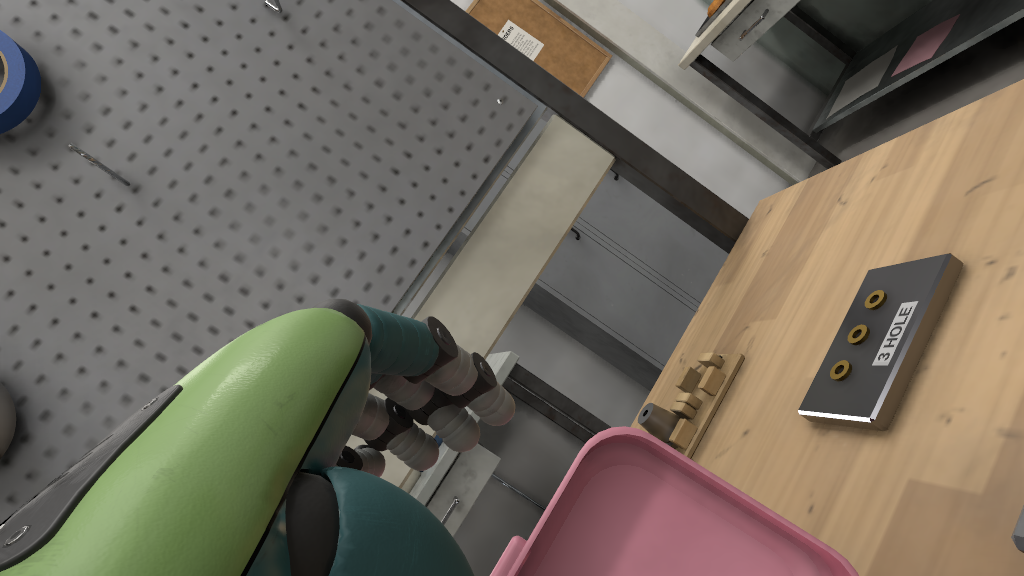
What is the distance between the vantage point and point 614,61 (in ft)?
9.611

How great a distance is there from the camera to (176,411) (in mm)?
94

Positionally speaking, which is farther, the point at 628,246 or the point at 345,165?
the point at 628,246

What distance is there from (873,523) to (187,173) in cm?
67.8

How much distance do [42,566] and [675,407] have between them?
0.555 metres

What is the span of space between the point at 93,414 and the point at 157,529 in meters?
0.637

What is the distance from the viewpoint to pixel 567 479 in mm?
263

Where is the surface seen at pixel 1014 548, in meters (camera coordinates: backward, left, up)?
(-0.258, -0.223, -0.115)

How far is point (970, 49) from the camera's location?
2311 mm

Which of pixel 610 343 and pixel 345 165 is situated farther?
pixel 610 343

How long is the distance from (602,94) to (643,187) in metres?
2.282

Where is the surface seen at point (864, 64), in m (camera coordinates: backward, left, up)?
(-2.618, -1.583, 1.004)

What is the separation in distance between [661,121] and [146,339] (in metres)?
2.744

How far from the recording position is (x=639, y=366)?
2423 mm

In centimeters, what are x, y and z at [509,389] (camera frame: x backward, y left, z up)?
(-253.9, 1.1, -44.2)

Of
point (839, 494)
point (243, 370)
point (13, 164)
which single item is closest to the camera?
point (243, 370)

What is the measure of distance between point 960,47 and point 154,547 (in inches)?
103.33

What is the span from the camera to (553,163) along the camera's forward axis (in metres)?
0.733

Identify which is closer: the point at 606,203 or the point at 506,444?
the point at 606,203

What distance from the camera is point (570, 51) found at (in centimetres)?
287.5

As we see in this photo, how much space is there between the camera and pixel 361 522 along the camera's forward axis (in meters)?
0.091

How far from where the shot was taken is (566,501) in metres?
0.285

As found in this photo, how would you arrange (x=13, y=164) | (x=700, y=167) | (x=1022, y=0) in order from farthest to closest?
(x=700, y=167) > (x=1022, y=0) > (x=13, y=164)
